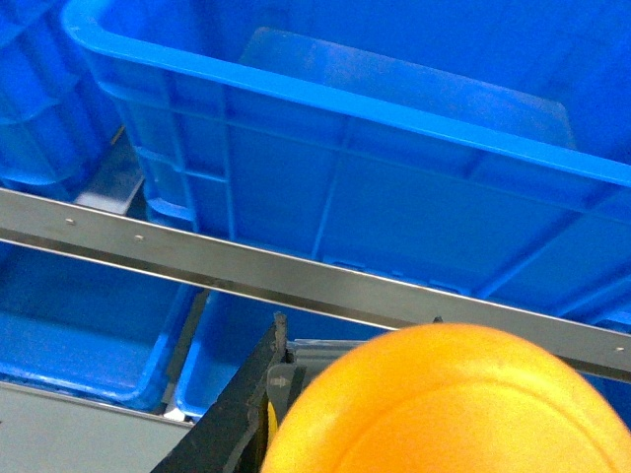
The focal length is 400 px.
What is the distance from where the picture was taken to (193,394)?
0.627 m

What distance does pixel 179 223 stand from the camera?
0.970 ft

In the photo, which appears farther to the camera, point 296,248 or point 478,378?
point 296,248

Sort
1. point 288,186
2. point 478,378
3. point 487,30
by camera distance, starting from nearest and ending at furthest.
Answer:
point 478,378
point 288,186
point 487,30

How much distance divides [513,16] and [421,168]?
33.2 cm

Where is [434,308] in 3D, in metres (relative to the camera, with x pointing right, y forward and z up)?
(0.091, 0.316, -0.051)

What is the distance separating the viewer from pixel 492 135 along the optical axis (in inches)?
7.27

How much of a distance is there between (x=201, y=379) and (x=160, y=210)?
0.457m

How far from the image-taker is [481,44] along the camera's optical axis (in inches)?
17.64

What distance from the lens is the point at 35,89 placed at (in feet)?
0.794

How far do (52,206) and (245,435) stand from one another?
30.2cm

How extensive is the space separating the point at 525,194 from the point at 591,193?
0.030 meters

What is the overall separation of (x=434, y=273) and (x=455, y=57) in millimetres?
307

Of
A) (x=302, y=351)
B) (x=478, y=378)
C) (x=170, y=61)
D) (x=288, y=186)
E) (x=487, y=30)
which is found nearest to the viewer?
(x=478, y=378)

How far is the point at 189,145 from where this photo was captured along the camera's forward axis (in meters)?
0.224

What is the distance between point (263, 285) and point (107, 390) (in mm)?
526

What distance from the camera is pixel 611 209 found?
0.675 feet

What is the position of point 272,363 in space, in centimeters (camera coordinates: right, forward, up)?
(-1.0, 7.9, -2.4)

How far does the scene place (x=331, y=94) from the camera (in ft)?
0.594

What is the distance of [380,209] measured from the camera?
24.0 cm

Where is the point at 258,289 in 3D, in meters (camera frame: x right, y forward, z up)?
(-0.054, 0.346, -0.039)

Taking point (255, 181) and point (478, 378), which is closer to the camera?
point (478, 378)

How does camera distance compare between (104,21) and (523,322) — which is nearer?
(104,21)
